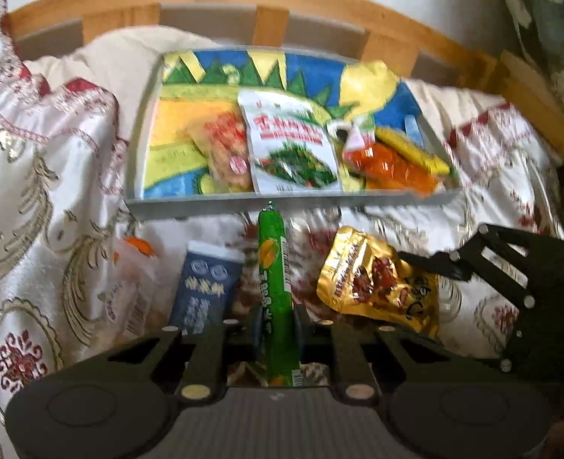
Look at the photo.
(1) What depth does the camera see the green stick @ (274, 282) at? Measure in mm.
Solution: 155
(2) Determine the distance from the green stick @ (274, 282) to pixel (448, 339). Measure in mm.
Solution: 167
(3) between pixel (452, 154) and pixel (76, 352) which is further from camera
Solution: pixel (452, 154)
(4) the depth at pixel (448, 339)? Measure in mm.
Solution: 197
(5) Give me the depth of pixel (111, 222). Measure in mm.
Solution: 214
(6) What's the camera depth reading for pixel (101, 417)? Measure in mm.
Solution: 39
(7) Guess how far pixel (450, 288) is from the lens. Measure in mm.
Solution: 232
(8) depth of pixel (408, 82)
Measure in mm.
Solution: 408
